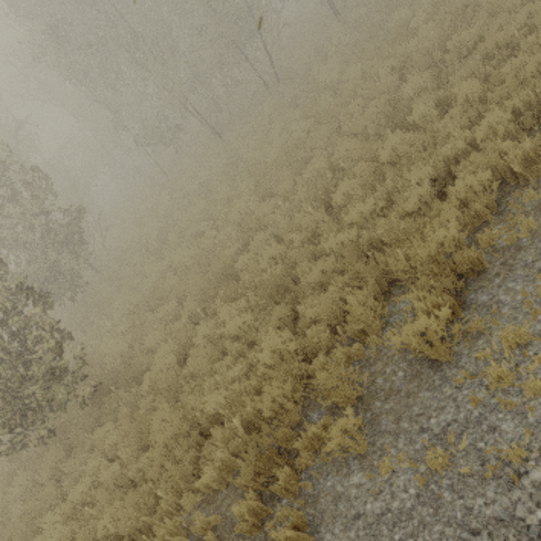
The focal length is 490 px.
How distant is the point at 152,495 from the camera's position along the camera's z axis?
646cm

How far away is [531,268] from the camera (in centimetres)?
512

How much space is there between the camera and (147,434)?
7416 mm

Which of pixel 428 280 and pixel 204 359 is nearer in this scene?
pixel 428 280

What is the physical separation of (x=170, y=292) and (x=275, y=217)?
125 inches

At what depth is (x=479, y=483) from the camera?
3704 millimetres

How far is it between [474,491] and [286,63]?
23.4 metres

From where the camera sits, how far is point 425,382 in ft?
16.0

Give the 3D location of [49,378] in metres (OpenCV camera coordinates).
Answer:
(-4.35, 2.14, 9.26)

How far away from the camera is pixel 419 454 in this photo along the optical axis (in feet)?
14.0

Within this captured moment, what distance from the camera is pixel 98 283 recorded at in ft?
63.6

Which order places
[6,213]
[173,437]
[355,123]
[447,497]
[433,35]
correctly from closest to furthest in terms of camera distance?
[447,497] → [173,437] → [355,123] → [433,35] → [6,213]

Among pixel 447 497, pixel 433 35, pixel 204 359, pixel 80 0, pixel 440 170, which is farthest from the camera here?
pixel 80 0

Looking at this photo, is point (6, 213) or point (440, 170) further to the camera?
point (6, 213)

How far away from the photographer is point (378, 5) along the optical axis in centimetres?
1783

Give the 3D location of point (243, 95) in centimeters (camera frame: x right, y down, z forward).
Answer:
(-134, -811, 2535)

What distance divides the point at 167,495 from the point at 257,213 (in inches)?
256

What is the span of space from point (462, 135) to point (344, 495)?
575 cm

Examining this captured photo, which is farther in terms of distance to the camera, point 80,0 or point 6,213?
point 80,0

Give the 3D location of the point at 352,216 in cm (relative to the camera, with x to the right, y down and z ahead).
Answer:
(128, -78, 802)

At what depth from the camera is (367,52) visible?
14.6 m

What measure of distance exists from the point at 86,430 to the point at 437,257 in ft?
24.8

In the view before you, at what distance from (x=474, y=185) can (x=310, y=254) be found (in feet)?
10.9
